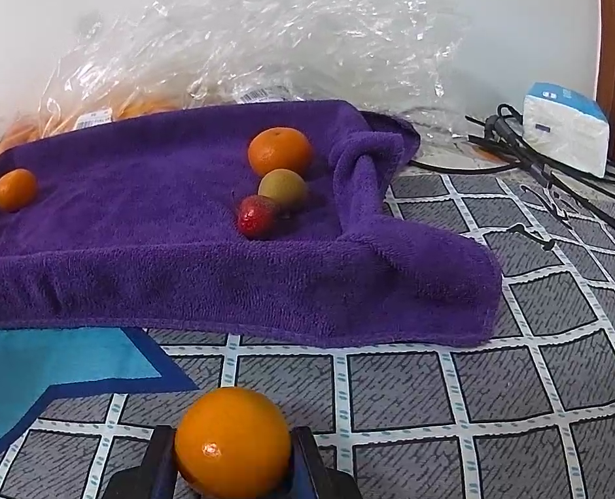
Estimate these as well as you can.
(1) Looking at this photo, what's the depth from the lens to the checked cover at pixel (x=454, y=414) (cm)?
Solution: Close to 13 centimeters.
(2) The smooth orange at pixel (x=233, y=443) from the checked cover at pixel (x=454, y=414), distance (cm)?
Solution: My estimate is 8 centimeters.
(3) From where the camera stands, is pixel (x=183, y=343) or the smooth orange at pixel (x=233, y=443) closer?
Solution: Closer: the smooth orange at pixel (x=233, y=443)
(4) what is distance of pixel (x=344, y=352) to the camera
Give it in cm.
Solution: The camera is 15 centimeters from pixel (x=344, y=352).
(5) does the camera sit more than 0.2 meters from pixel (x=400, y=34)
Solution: Yes.
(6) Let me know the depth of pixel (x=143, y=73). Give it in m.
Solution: Roughly 0.39 meters.
